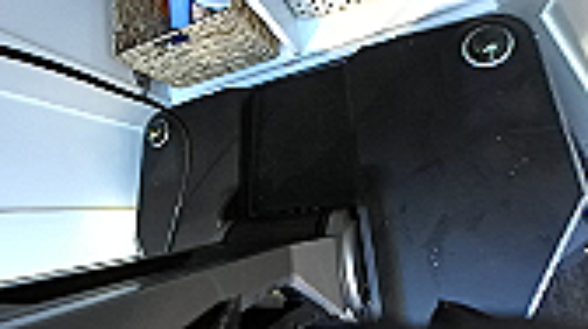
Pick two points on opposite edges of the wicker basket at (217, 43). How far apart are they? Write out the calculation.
True size ≈ 36.3 cm
Edges: (117, 43), (278, 43)
Apparent size = 278 − 117 = 161 px
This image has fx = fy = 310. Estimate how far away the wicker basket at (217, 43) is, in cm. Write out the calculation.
Distance = focal length × true size / apparent size = 310 × 36.3 / 161 = 69.9 cm
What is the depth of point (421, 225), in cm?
37.2
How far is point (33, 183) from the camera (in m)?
0.517
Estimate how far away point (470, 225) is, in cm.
35.1
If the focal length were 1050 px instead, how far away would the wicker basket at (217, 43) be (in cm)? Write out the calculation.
Distance = focal length × true size / apparent size = 1050 × 36.3 / 161 = 236.7 cm
